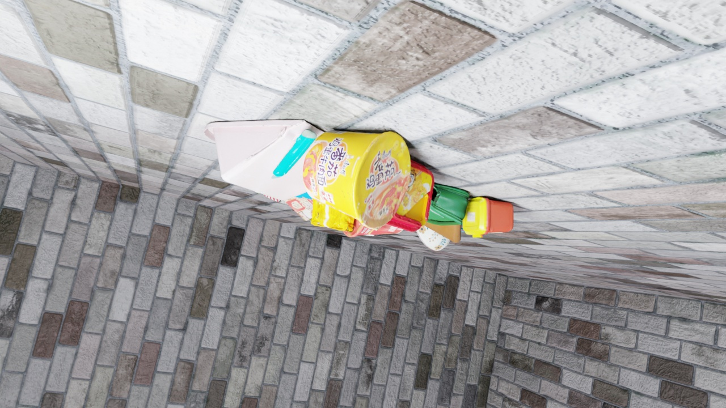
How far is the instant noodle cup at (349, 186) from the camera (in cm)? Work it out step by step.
Edge pixels: (302, 177), (410, 177)
True span across the view ≈ 15.6 cm
Apparent span = 410 - 302 = 108 px
Focal length ≈ 520 px
Distance = focal length * true span / apparent span = 520 * 15.6 / 108 = 75.1 cm
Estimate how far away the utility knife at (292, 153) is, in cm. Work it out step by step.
Edge pixels: (311, 130), (276, 176)
True span across the view ≈ 9.1 cm
Apparent span = sqrt((311 - 276)^2 + (176 - 130)^2) = 58 px
Distance = focal length * true span / apparent span = 520 * 9.1 / 58 = 81.6 cm
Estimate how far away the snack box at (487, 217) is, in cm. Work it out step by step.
Edge pixels: (462, 220), (513, 220)
True span across the view ≈ 10.4 cm
Apparent span = 513 - 462 = 51 px
Distance = focal length * true span / apparent span = 520 * 10.4 / 51 = 106.0 cm
